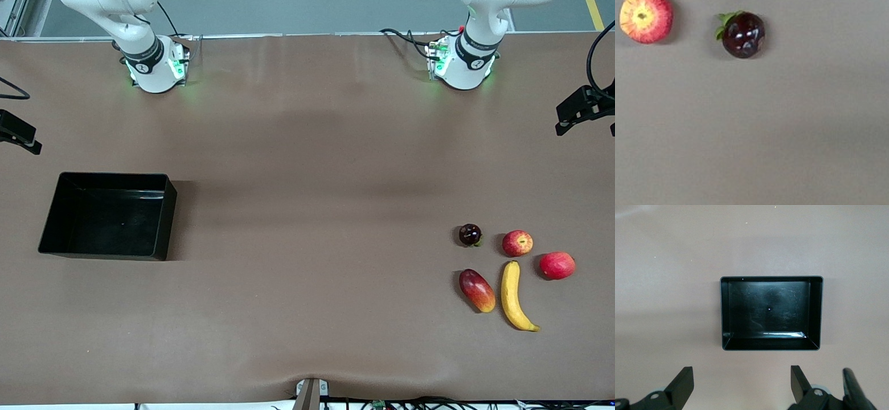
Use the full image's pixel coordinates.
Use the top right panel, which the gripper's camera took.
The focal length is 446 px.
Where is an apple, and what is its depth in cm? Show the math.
Pixel: (646, 16)
Edges: (621, 7), (670, 26)
Span in the image = √((670 − 621)² + (26 − 7)²) = 53 px
True span ≈ 6.6 cm
Distance from the camera = focal length × true span / span in the image = 446 × 6.6 / 53 = 55.5 cm
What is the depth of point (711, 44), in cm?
62.9
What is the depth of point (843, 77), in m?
0.629
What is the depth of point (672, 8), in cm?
62.3
